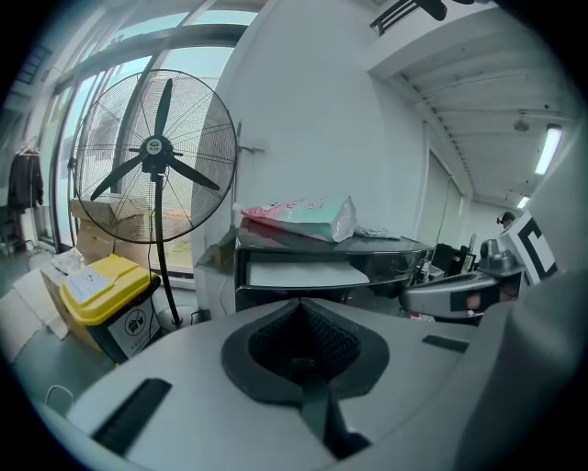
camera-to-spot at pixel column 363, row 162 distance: 101 cm.
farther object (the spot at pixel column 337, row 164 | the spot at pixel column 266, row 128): The spot at pixel column 337, row 164.
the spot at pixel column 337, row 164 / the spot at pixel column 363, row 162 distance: 27 cm.
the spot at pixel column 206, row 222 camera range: 74 cm.
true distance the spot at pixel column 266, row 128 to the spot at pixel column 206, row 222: 68 cm.
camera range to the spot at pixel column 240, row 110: 64 cm.
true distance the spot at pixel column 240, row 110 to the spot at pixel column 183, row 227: 75 cm.
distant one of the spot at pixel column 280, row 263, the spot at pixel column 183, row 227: The spot at pixel column 183, row 227.
